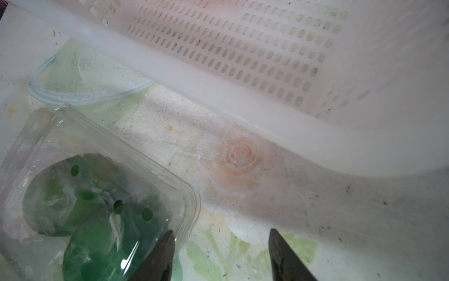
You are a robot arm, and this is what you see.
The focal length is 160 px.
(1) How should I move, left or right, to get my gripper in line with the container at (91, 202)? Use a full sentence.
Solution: Relative to the gripper, the container at (91, 202) is on the left.
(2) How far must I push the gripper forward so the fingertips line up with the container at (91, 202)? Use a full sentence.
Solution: The gripper's remaining advance to be level with the container at (91, 202) is 3.7 cm.
